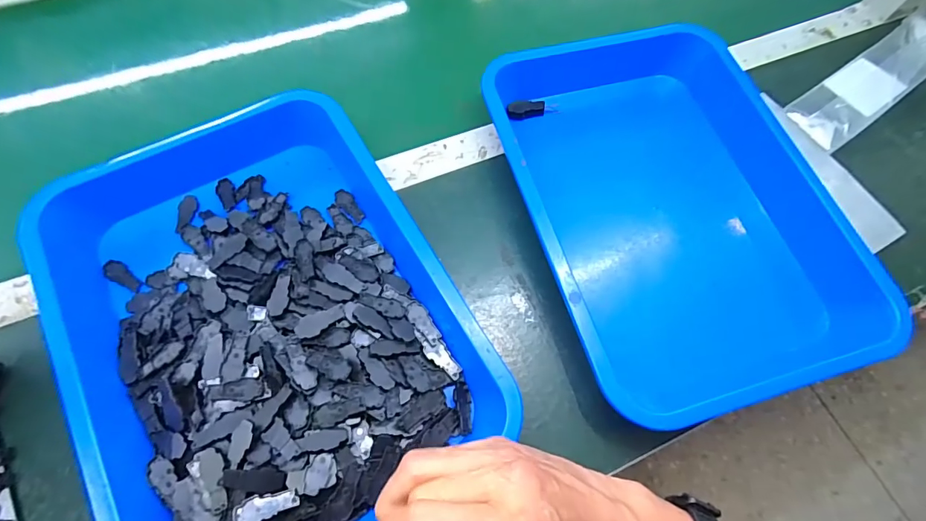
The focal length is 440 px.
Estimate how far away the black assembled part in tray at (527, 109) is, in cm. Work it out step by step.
Opposite edges: (506, 111), (545, 108)
Real size ≈ 4.1 cm
Apparent size = sqrt((545 - 506)^2 + (111 - 108)^2) = 39 px
Depth = focal length * real size / apparent size = 440 * 4.1 / 39 = 46.3 cm
